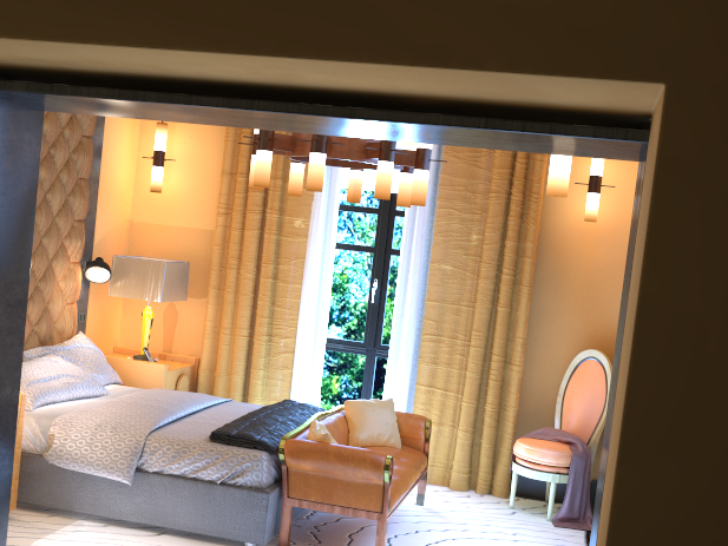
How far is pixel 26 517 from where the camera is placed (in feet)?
18.6

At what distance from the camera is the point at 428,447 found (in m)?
6.96

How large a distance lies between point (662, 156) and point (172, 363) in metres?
5.72

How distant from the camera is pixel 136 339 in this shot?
8279mm

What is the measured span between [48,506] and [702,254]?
4.18 metres

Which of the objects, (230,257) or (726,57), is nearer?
(726,57)

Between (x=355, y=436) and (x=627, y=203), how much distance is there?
2597mm

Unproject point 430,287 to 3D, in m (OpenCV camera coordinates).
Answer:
(0.48, 0.11, 7.66)

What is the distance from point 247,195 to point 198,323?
43.3 inches

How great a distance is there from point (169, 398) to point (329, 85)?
11.5ft

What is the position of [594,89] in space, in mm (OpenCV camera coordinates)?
(652, -521, 3014)

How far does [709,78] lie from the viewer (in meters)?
2.80

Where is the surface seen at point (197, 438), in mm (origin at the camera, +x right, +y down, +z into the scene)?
(-919, 912, 5722)

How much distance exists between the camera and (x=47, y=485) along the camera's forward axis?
5.74m

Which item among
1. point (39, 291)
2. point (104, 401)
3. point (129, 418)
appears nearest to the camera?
point (129, 418)

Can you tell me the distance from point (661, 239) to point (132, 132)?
237 inches

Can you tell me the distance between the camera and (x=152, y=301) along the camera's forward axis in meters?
7.50

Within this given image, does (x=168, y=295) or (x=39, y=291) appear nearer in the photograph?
(x=39, y=291)

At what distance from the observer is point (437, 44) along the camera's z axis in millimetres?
2949

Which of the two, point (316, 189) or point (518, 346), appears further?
point (518, 346)

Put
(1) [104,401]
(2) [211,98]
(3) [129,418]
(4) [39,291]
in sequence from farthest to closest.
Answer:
1. (4) [39,291]
2. (1) [104,401]
3. (3) [129,418]
4. (2) [211,98]

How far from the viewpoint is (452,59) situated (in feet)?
9.65

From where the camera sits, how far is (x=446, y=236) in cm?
762
